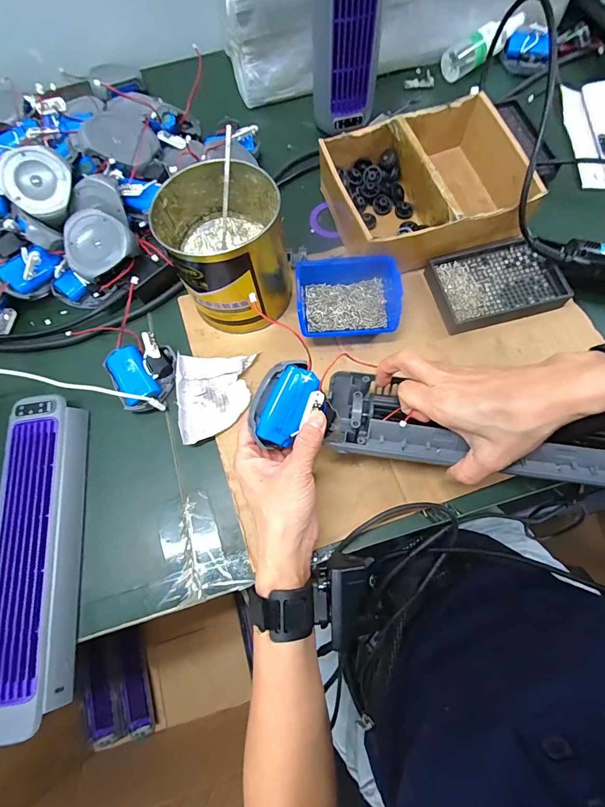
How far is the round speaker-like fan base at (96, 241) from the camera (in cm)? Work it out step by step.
Endpoints: (68, 265), (128, 226)
Actual span: about 8.3 cm
Span in the image = sqrt((128 - 68)^2 + (265 - 226)^2) = 72 px
Focal length: about 380 px
Distance from the camera = focal length * actual span / span in the image = 380 * 8.3 / 72 = 43.8 cm
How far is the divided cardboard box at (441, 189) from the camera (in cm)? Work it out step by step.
Endpoints: (330, 215), (525, 155)
Actual span: about 24.4 cm
Span in the image = sqrt((525 - 330)^2 + (215 - 155)^2) = 204 px
Distance from the camera = focal length * actual span / span in the image = 380 * 24.4 / 204 = 45.5 cm
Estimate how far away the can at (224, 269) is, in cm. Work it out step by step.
Endpoints: (220, 159), (220, 331)
Actual span: about 18.1 cm
Span in the image = 331 - 159 = 172 px
Distance from the camera = focal length * actual span / span in the image = 380 * 18.1 / 172 = 40.0 cm
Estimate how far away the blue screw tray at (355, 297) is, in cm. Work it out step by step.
Endpoints: (296, 296), (403, 296)
Actual span: about 12.0 cm
Span in the image = 403 - 296 = 107 px
Distance from the camera = focal length * actual span / span in the image = 380 * 12.0 / 107 = 42.6 cm
